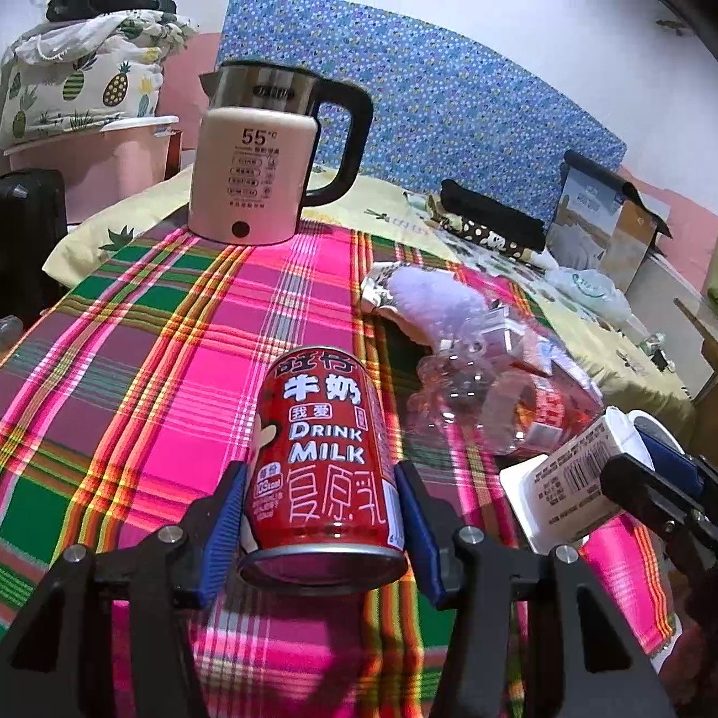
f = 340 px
Question: Say the white paper cup is blown leftward. Does it drift toward the edge or the middle of the image?
Answer: the middle

Question: Within the frame, could more equal-width items be lined up side by side to the left of the white paper cup than to its right?
Answer: yes

